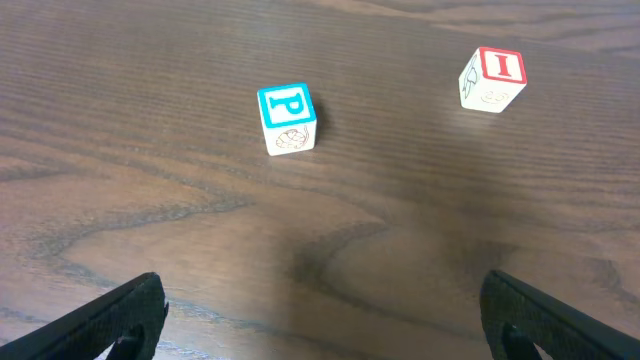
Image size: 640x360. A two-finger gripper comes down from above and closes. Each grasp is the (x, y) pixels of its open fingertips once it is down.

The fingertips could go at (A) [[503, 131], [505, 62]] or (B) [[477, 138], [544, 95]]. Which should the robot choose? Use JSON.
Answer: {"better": "A", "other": "slips"}

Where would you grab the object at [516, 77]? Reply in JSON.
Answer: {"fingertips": [[459, 52], [510, 133]]}

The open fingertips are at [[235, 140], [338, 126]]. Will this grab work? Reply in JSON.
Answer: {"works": true}

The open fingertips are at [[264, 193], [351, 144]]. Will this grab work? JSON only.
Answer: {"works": false, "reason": "slips"}

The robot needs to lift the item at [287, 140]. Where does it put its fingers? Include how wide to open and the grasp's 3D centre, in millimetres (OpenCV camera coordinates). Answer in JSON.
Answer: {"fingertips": [[246, 134], [326, 121]], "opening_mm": 52, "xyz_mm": [-19, -32, 207]}

